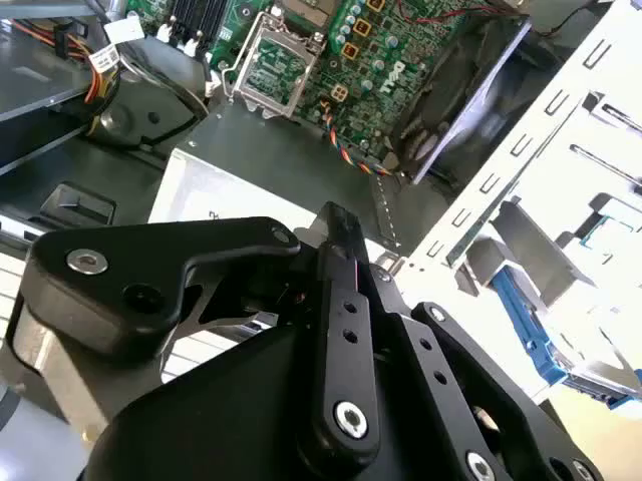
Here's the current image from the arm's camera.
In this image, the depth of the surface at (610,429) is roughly 76.7 in.
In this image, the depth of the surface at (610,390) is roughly 11.9 in.
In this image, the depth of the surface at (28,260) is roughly 2.6 in.
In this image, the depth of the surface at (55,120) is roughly 10.9 in.
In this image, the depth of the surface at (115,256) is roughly 3.0 in.
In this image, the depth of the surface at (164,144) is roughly 14.3 in.
